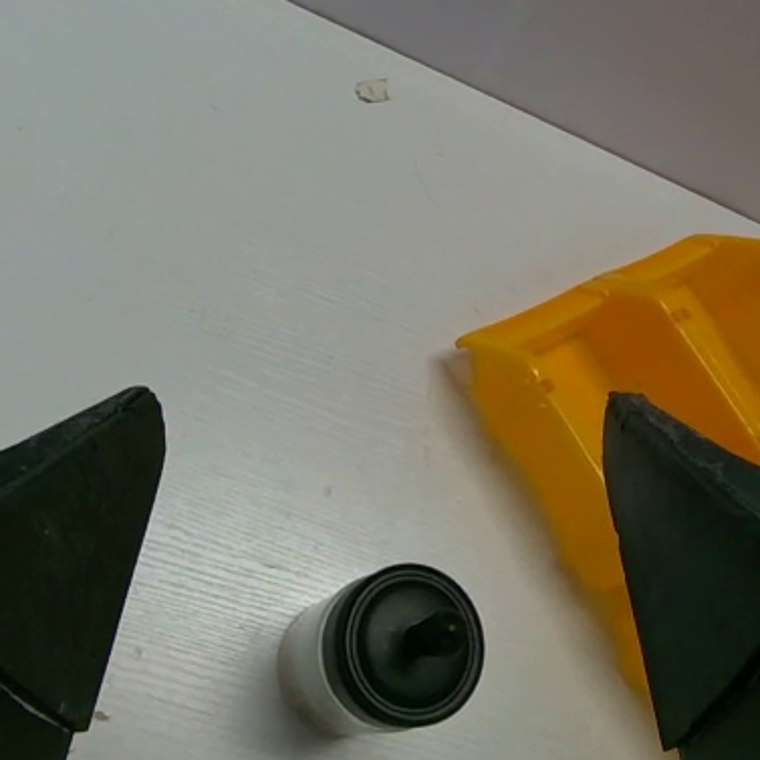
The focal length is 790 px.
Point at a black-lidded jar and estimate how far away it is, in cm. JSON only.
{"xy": [386, 656], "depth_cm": 30.4}
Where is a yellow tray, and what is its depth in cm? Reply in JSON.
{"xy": [742, 309], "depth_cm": 57.9}
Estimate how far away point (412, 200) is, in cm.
55.8
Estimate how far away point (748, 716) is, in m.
0.084
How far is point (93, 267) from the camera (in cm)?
45.2
